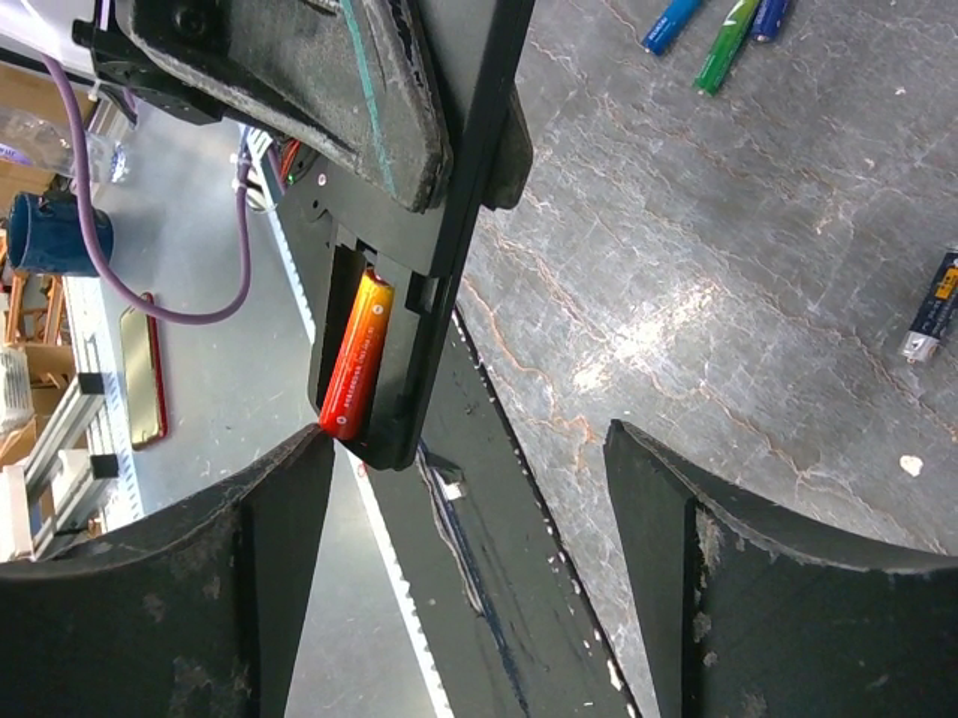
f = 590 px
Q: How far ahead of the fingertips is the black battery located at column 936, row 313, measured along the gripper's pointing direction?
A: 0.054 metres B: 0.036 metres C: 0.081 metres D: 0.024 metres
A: A
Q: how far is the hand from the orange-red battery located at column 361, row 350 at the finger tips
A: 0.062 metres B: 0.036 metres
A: B
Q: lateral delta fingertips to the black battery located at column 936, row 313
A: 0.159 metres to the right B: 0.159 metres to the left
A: A
